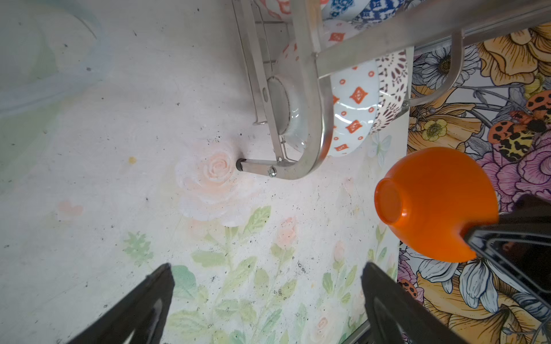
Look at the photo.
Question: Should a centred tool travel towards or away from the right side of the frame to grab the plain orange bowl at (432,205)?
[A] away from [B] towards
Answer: [B] towards

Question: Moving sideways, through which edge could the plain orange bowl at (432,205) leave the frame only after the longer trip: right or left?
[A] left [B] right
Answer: [A] left

